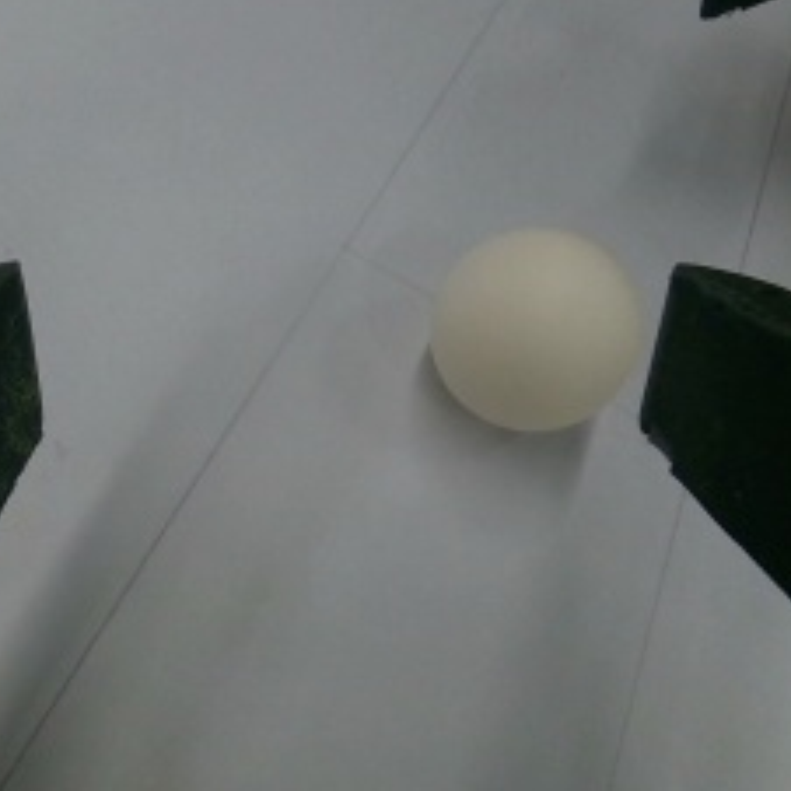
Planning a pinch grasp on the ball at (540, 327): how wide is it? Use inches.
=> 1.5 inches
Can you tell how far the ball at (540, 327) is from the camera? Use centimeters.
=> 13.4 centimeters
